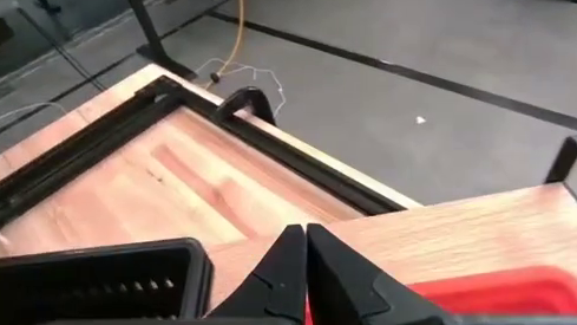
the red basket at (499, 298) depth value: 0.2 m.
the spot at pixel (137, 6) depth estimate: 2.6 m.
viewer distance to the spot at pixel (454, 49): 2.2 m.
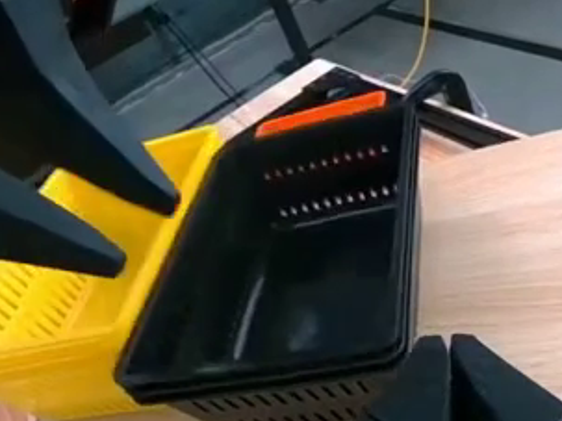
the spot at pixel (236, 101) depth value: 3.3 m.
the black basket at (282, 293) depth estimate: 0.3 m.
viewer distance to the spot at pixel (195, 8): 3.7 m.
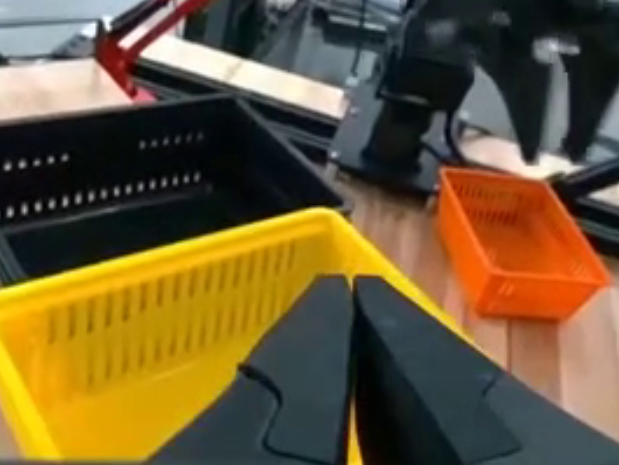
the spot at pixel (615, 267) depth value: 0.8 m.
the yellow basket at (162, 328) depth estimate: 0.3 m.
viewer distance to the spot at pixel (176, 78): 0.8 m.
